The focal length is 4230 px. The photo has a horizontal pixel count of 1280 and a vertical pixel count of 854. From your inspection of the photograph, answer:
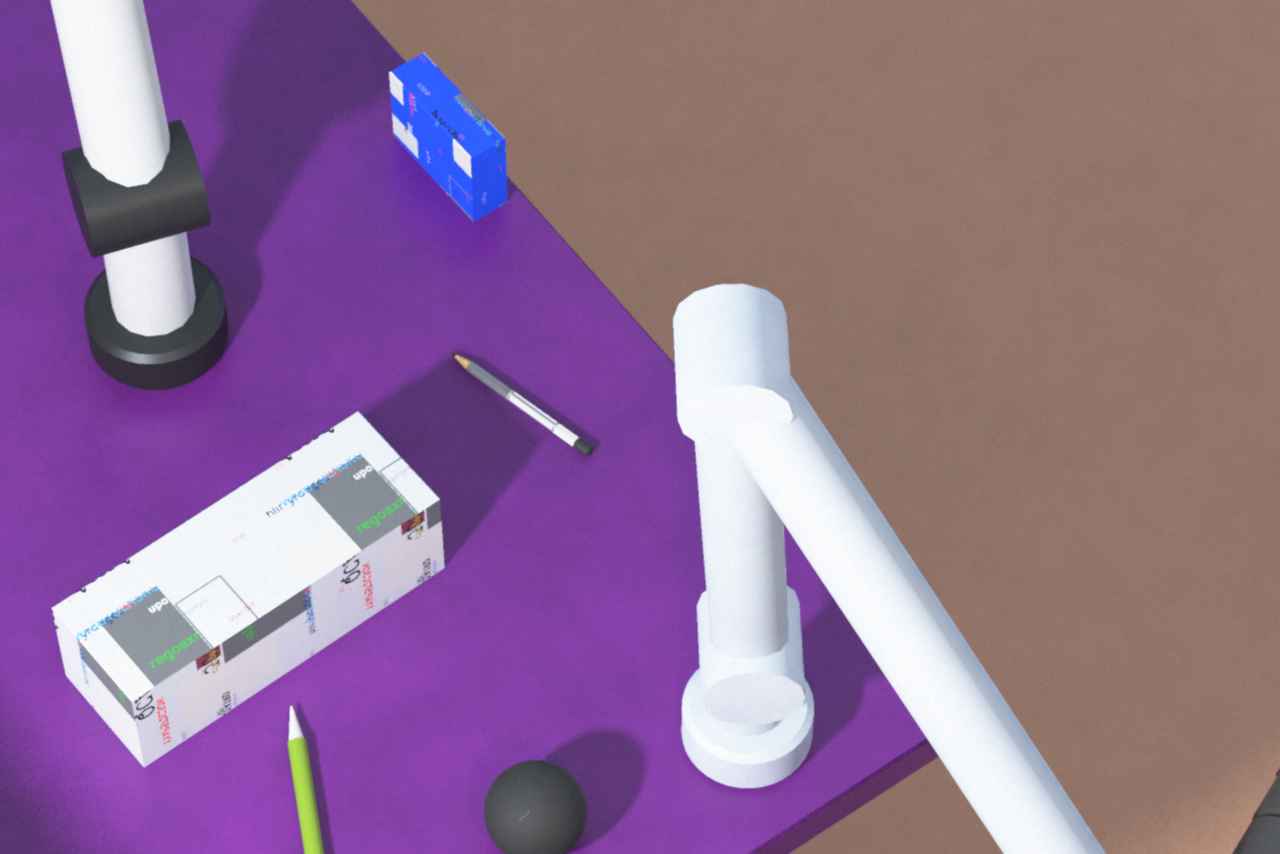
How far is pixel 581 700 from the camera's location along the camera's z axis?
7.859ft

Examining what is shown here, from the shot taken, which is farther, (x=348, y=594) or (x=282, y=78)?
(x=282, y=78)

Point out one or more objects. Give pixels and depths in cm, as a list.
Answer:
- box [449, 137]: 254.4 cm
- pencil [526, 406]: 250.1 cm

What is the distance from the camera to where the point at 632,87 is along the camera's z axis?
3.733 metres

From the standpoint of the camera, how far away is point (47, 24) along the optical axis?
2.673 meters

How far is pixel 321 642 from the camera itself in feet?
7.897

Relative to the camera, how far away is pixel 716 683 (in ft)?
7.469

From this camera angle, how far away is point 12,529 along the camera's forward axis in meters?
2.459

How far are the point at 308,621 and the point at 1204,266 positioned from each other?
4.705ft

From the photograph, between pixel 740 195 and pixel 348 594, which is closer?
pixel 348 594

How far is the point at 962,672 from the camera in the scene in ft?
6.932

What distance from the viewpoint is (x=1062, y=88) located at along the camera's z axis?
373.4cm

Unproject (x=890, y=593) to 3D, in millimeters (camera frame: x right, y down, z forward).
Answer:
(124, 82, 2097)

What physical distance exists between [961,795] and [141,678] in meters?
1.153

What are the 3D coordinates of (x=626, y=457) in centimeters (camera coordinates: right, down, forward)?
(-0.8, 1.8, 248.9)

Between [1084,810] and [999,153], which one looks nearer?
[1084,810]

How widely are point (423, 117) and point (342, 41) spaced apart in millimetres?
131

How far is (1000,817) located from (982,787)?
0.062ft
